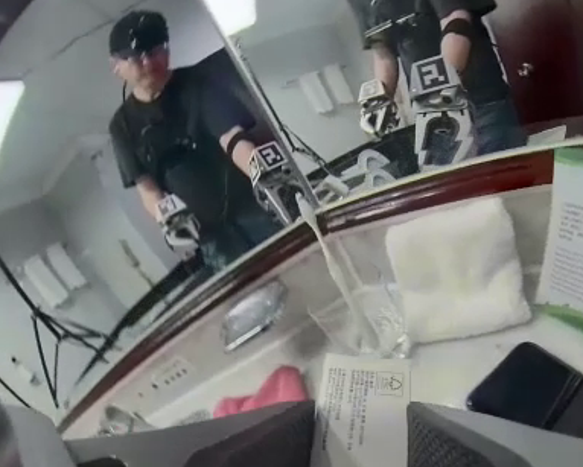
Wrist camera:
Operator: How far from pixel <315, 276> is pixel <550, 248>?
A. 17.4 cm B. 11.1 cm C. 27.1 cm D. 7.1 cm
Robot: C.
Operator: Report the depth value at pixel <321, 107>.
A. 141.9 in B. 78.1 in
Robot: B.
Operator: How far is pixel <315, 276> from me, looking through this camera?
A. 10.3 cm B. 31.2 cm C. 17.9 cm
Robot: B.
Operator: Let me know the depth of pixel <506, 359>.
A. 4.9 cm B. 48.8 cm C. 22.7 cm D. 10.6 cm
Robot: D.
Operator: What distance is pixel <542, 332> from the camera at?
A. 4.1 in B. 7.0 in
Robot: A.
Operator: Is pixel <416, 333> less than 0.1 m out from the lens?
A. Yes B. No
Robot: B.
